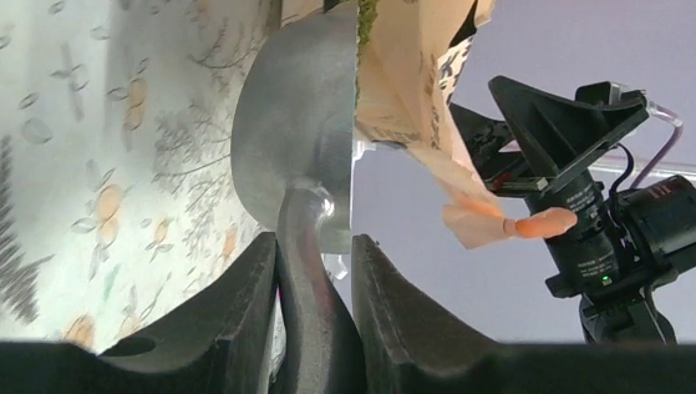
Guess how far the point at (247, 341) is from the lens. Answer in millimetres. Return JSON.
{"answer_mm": 85}

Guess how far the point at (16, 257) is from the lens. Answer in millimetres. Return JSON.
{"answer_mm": 124}

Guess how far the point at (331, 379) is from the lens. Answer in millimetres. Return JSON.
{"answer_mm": 99}

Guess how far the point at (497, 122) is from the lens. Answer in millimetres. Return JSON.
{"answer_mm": 489}

